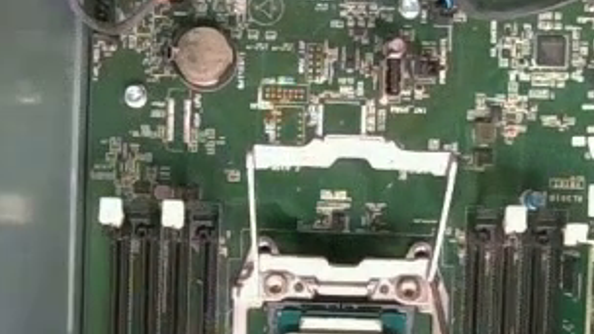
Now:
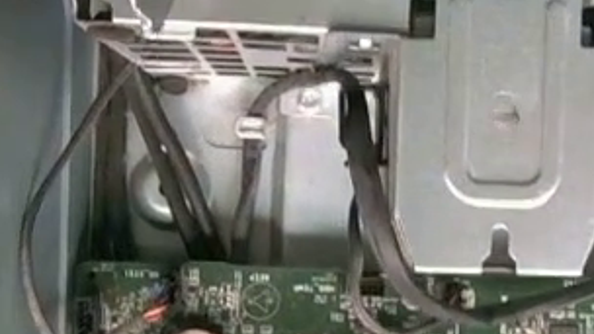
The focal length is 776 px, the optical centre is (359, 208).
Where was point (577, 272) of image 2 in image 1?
out of view
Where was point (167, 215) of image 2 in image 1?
out of view
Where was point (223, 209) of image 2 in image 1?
out of view
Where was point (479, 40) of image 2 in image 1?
out of view
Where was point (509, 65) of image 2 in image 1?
out of view
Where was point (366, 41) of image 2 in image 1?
out of view
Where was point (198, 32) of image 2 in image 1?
out of view
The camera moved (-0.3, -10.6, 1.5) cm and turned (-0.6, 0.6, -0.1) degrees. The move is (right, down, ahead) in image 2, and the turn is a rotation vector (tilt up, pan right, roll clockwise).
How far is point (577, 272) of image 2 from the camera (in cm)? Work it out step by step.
Same point in image 1: out of view, so can't triangulate
Depth ≈ 18.0 cm
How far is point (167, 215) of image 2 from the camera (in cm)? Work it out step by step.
Same point in image 1: out of view, so can't triangulate
Depth ≈ 27.1 cm
